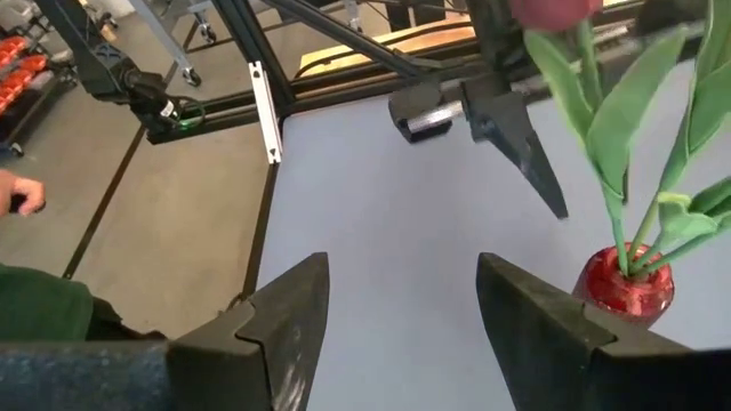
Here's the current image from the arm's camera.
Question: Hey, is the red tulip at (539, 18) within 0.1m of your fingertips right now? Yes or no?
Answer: No.

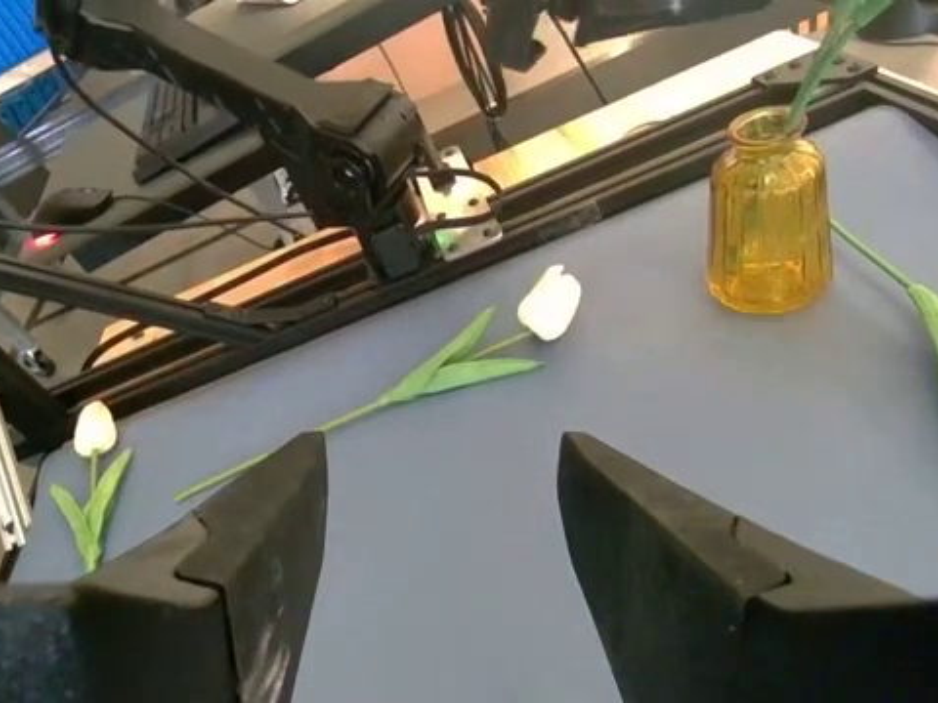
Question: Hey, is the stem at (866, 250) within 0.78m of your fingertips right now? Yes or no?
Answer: Yes.

